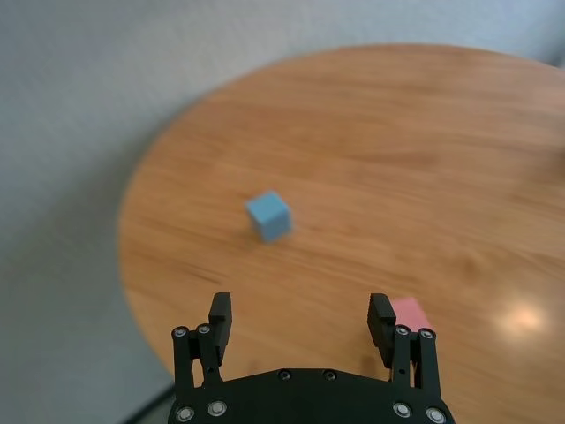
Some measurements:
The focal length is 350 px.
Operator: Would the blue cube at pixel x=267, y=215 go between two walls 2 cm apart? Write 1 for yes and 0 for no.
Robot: 0
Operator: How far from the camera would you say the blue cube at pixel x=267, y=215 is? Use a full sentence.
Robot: Measured from the camera, the blue cube at pixel x=267, y=215 is 30.7 cm away.
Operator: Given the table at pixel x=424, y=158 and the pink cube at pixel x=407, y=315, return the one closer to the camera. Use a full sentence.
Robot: Of the table at pixel x=424, y=158 and the pink cube at pixel x=407, y=315, the lower depth value goes to the pink cube.
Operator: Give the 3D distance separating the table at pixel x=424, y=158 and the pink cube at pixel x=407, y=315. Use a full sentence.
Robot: Between the table at pixel x=424, y=158 and the pink cube at pixel x=407, y=315, the distance is 20.9 cm.
